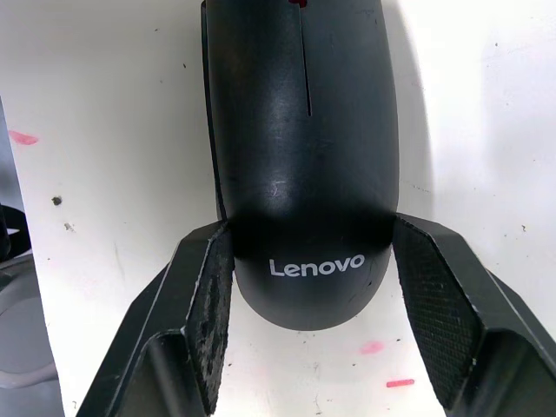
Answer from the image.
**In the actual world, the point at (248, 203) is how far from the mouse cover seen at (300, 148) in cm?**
2.0 centimetres

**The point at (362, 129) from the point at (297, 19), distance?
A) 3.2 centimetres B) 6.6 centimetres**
A

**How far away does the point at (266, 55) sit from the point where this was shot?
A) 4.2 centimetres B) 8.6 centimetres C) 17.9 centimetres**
B

